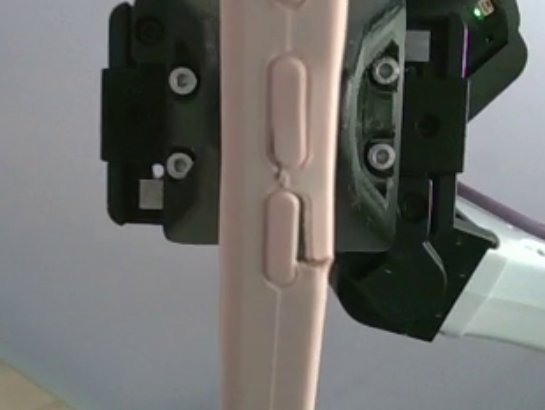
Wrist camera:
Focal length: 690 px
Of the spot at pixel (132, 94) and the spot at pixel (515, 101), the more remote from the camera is the spot at pixel (515, 101).
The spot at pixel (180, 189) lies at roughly 6.8 inches from the camera.
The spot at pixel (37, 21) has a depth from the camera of 26.2 inches.
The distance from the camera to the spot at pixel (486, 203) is 14.1 inches.
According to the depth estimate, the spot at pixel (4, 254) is 28.4 inches from the camera.
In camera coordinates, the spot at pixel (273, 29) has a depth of 2.4 inches.
